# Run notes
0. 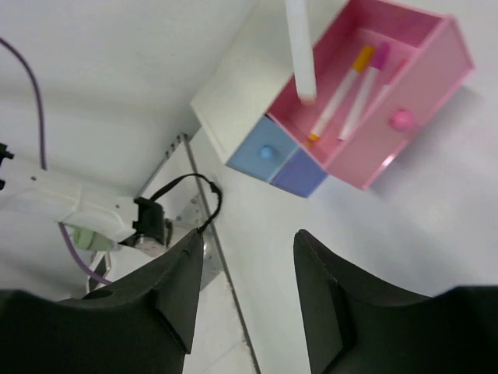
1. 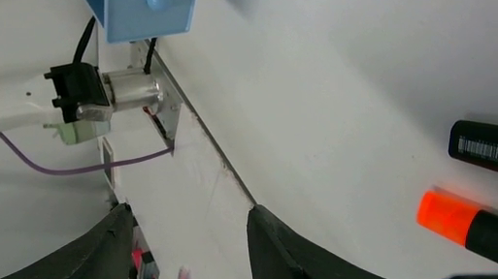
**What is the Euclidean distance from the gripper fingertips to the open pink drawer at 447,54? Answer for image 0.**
22.7 cm

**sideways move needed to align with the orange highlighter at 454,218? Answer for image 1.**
Right 16.0 cm

